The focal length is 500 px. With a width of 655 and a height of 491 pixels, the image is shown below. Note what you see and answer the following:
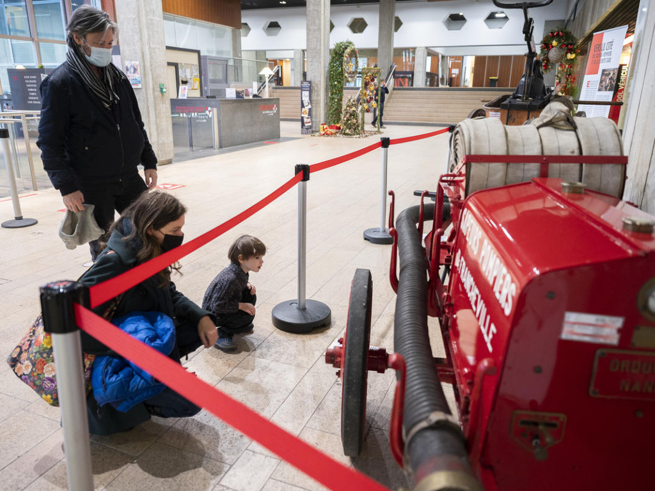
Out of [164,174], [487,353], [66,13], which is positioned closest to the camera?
[487,353]

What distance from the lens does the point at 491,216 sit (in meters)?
1.78

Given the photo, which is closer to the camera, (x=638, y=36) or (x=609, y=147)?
(x=609, y=147)

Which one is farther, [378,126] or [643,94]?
[378,126]

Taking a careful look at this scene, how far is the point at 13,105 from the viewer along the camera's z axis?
12.1 meters

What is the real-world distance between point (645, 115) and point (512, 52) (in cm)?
2620

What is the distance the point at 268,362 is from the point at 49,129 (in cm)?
181

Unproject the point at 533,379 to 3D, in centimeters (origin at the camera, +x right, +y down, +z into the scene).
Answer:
(54, 35, 131)

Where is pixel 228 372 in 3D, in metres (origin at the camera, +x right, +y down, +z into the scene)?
(-0.52, 0.67, 2.67)

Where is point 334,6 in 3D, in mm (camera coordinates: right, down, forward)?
(419, -13609, 28719)

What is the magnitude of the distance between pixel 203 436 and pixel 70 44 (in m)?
2.33

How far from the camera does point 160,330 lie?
2.03 meters

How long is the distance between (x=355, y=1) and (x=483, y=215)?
2910 centimetres

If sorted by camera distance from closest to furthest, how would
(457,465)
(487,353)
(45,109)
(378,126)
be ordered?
(457,465) → (487,353) → (45,109) → (378,126)

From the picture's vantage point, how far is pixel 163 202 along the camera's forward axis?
2.13 metres

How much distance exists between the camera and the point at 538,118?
98.7 inches

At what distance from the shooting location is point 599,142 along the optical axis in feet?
7.37

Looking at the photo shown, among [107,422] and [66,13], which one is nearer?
[107,422]

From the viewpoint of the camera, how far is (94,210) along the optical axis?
3221 mm

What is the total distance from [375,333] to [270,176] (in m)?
5.87

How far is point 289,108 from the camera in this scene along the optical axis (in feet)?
79.8

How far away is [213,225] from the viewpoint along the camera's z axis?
550cm

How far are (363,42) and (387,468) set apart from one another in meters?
29.8
